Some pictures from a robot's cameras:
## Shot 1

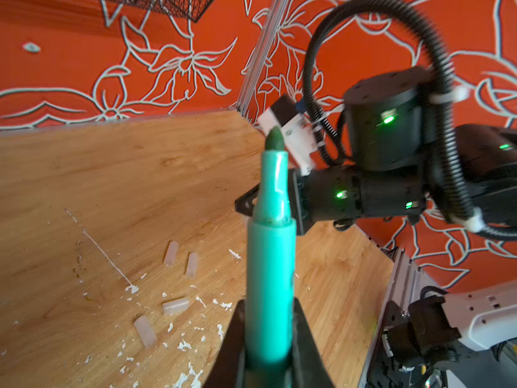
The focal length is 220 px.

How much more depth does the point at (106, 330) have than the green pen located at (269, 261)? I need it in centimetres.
About 23.3 centimeters.

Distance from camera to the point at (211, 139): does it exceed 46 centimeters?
Yes.

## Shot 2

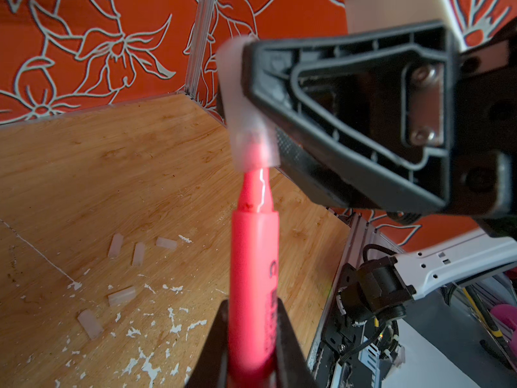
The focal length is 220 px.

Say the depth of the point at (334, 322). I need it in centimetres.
About 44.2 centimeters.

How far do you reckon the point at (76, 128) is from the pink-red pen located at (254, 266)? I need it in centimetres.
About 62.2 centimeters.

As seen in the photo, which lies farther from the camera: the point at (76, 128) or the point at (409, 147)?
The point at (76, 128).

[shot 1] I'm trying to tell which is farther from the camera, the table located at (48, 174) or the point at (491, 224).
The table located at (48, 174).

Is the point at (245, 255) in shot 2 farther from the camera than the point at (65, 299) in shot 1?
No.

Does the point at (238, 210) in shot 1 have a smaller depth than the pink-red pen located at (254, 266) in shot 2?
No.

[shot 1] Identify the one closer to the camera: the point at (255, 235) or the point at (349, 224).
The point at (255, 235).

